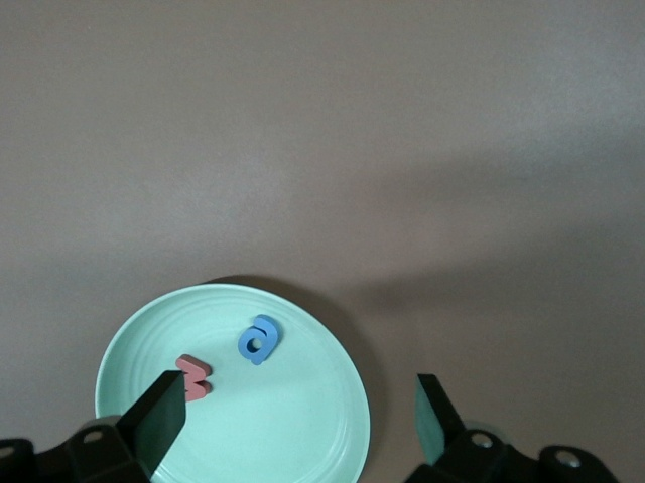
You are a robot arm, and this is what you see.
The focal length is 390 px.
Operator question: how far should I jog the arm left/right and up/down to center on the green plate located at (333, 444)?
=> 0.6 inches to the right and 3.8 inches down
Estimate how much forward motion is left before the fingertips draw even with the green plate located at (333, 444).
=> ~4.6 inches
